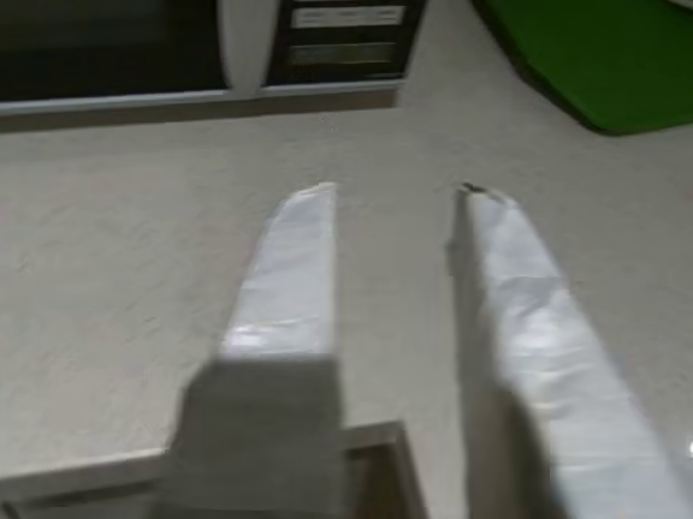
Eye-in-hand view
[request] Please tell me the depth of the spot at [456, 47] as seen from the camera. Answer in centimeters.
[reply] Roughly 58.6 cm.
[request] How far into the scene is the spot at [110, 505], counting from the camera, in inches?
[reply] It's roughly 15.4 in from the lens.
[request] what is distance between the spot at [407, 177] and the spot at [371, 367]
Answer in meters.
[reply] Somewhere around 0.140 m.
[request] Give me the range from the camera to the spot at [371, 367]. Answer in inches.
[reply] 17.0 in or so.
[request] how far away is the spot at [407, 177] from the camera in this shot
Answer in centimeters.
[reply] That's 50.9 cm.
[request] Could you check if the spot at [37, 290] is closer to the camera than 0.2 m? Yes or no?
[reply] no
